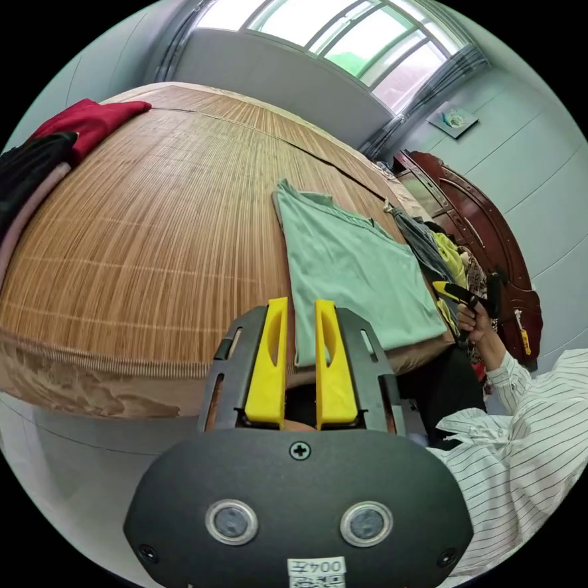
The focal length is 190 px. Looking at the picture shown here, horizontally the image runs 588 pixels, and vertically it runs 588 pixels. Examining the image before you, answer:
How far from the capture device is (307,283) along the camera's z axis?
29.6 cm

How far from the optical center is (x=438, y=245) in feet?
2.625

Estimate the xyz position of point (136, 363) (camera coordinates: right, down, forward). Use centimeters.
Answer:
(-16.8, 7.0, 14.9)

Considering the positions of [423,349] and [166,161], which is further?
[423,349]

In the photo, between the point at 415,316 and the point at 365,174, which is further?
the point at 365,174

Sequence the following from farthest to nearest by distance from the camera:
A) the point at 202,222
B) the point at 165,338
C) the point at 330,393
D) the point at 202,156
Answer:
the point at 202,156 → the point at 202,222 → the point at 165,338 → the point at 330,393

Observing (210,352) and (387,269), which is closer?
(210,352)

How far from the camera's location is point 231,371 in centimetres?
7.4

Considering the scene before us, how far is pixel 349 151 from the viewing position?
1337mm

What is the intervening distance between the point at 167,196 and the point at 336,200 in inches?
19.53

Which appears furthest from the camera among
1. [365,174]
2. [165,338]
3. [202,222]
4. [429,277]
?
[365,174]

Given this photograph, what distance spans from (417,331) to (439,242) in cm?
71.3

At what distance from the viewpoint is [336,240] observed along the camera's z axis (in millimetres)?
418

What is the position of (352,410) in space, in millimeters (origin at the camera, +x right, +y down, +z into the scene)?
(21, 43, 59)

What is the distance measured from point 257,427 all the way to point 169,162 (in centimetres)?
50.0

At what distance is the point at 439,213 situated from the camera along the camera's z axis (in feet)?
4.500

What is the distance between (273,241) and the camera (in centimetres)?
33.1

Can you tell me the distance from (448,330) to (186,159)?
1066 millimetres

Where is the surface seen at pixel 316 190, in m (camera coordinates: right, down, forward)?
(0.069, -0.326, 0.542)

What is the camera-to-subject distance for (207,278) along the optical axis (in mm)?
237

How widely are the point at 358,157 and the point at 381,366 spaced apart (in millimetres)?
1900

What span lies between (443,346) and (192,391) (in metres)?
0.791

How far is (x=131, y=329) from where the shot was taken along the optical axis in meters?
0.161
